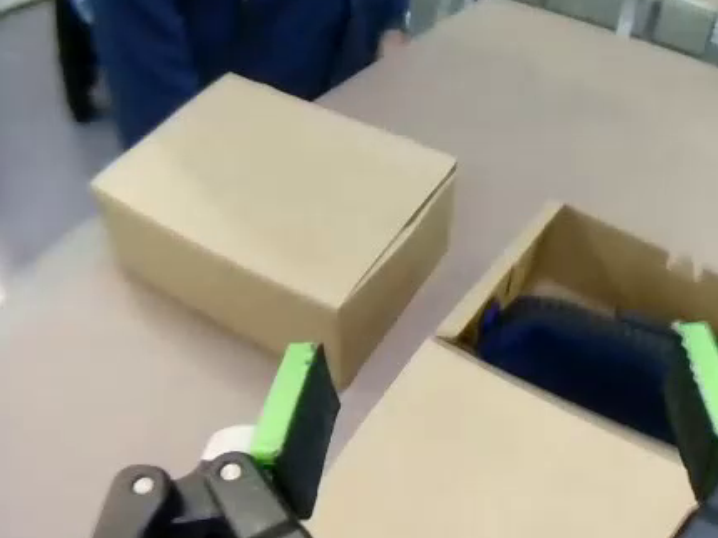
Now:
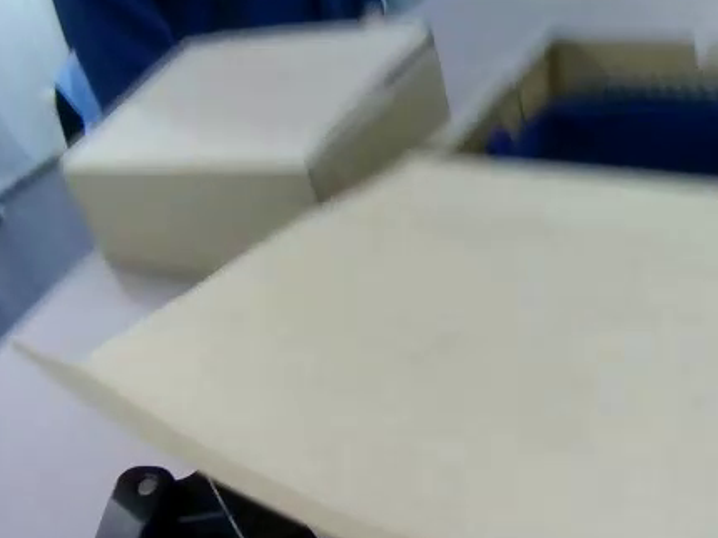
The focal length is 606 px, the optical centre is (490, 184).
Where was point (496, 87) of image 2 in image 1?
[501, 268]
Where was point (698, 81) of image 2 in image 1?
[662, 278]
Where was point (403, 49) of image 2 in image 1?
[431, 183]
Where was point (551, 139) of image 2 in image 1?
[533, 349]
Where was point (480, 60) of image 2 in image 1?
[484, 139]
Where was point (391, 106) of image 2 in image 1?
[409, 239]
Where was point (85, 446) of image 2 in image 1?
[105, 465]
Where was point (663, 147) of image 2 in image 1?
[611, 381]
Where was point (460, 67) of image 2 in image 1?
[465, 141]
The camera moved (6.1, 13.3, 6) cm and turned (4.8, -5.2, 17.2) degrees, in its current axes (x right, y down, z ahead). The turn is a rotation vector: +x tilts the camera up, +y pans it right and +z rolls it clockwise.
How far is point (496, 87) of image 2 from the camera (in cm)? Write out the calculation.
In image 1: (501, 268)
Lens distortion: small
With the camera's turn undone = (501, 268) rotated by (-4.8, 5.2, -17.2) degrees = (589, 305)
Shift in y = 305 − 87 = 218 px
Pixels from centre = 305 − 184 = 121 px
Depth = (focal length × move down − pixels from centre × move ahead) ÷ shift = (606 × 13.3 − 121 × 6) ÷ 218 = (8059.8 − 726) ÷ 218 = 7333.8 ÷ 218 = 33.6 cm
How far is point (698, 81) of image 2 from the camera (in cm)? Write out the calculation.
In image 1: (662, 278)
Lens distortion: too large to triangulate
Depth ≈ 39.0 cm
